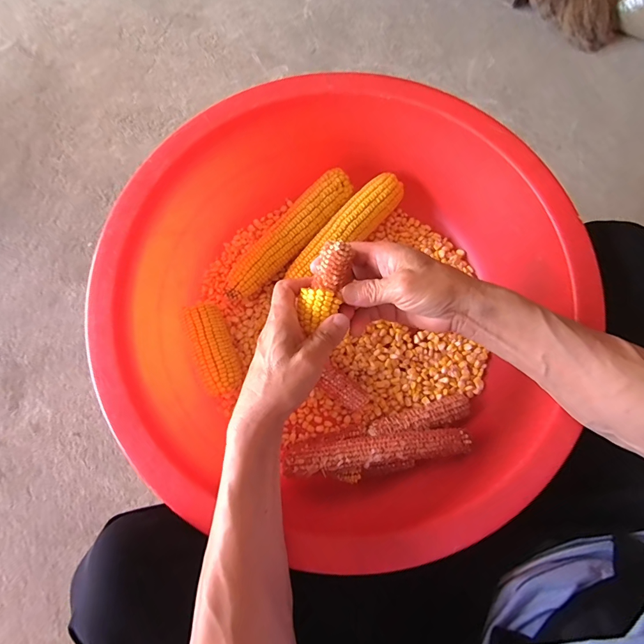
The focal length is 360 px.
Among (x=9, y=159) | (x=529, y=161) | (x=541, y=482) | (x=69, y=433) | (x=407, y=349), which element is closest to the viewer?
(x=541, y=482)

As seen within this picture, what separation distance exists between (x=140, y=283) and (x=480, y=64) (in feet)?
3.59

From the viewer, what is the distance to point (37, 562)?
2.344 ft

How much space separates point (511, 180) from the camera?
1.354ft

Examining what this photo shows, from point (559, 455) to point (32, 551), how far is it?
95.0cm

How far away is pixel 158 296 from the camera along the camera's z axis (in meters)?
0.45

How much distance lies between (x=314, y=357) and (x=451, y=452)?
0.21 metres

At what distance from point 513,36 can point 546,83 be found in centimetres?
16.2

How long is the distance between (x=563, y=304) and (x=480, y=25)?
41.70 inches

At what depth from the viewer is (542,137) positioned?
3.218ft

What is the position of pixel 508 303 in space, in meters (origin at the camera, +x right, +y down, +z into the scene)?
(0.158, -0.016, 0.306)

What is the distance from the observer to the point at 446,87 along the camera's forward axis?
1002mm

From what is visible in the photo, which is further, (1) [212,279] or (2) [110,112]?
(2) [110,112]

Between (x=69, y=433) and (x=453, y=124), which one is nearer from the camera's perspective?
(x=453, y=124)

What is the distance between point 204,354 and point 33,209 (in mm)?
783

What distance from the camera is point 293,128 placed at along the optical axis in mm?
462

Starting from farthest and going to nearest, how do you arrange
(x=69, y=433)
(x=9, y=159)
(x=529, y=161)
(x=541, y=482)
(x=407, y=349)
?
1. (x=9, y=159)
2. (x=69, y=433)
3. (x=407, y=349)
4. (x=529, y=161)
5. (x=541, y=482)

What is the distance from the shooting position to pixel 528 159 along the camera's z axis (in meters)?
0.40

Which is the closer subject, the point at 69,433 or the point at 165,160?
the point at 165,160

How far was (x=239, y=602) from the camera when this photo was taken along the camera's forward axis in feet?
0.85

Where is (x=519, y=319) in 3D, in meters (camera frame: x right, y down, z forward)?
(0.169, -0.002, 0.309)

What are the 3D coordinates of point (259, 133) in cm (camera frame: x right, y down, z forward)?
(-7.8, -23.6, 45.2)

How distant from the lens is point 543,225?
0.40m
